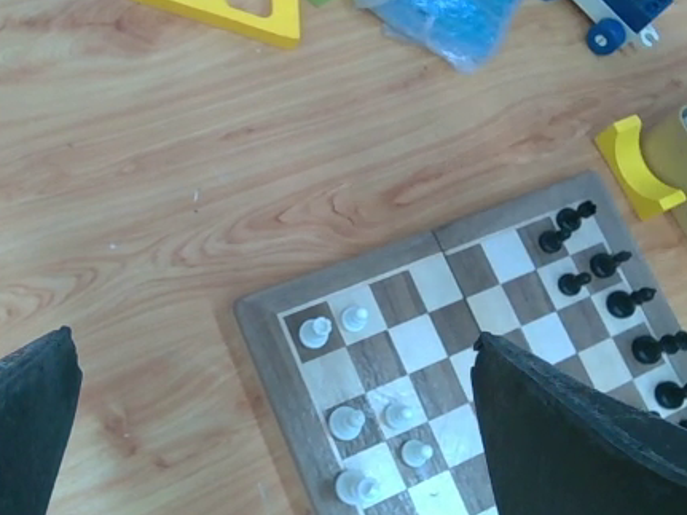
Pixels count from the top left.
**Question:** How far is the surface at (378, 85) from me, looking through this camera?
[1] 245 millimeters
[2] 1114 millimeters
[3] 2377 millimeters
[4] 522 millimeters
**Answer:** 4

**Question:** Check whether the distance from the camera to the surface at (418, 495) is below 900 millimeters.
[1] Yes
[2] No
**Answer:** 1

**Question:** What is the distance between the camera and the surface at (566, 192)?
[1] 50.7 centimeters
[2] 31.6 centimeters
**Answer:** 1

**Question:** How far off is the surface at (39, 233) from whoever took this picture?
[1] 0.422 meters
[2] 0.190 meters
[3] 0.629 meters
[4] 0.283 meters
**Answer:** 1

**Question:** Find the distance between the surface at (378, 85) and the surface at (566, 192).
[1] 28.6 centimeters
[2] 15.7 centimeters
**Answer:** 2

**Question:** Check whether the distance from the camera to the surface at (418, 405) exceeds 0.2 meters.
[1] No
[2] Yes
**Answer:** 2

